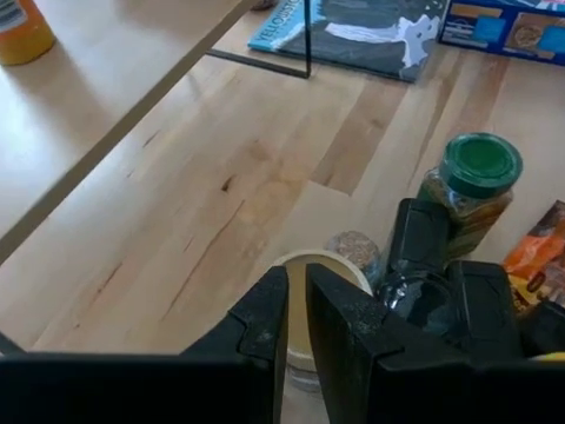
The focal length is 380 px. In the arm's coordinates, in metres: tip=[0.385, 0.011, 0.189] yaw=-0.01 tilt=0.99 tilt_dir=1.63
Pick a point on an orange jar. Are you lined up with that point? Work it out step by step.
Orange jar: at (7, 21)
Going straight down, the gripper lands at: (301, 406)
Error right in the picture ≈ -0.182 m
Error up in the picture ≈ 0.209 m
Picture right, in the arm's axes = (cos(yaw), sin(yaw)) = (cos(-0.01), sin(-0.01)) = (1.000, -0.010)
Picture up, in the arm's axes = (-sin(yaw), cos(yaw)) = (0.010, 1.000)
Move = error right × picture right + error up × picture up = -0.182 × (1.000, -0.010) + 0.209 × (0.010, 1.000) = (-0.180, 0.211) m
New position = tip + move = (0.385, 0.011) + (-0.180, 0.211) = (0.205, 0.222) m
Distance to move = √((-0.180)² + 0.211²) = 0.277 m
Lined up (within 0.02 m)? 0.277 ≥ 0.02, so no
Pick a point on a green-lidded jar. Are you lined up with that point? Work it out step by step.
Green-lidded jar: at (472, 178)
Going straight down, the gripper lands at: (301, 406)
Error right in the picture ≈ 0.111 m
Error up in the picture ≈ 0.102 m
Picture right, in the arm's axes = (cos(yaw), sin(yaw)) = (cos(-0.01), sin(-0.01)) = (1.000, -0.010)
Picture up, in the arm's axes = (-sin(yaw), cos(yaw)) = (0.010, 1.000)
Move = error right × picture right + error up × picture up = 0.111 × (1.000, -0.010) + 0.102 × (0.010, 1.000) = (0.112, 0.101) m
New position = tip + move = (0.385, 0.011) + (0.112, 0.101) = (0.497, 0.112) m
Distance to move = √(0.112² + 0.101²) = 0.151 m
Lined up (within 0.02 m)? 0.151 ≥ 0.02, so no
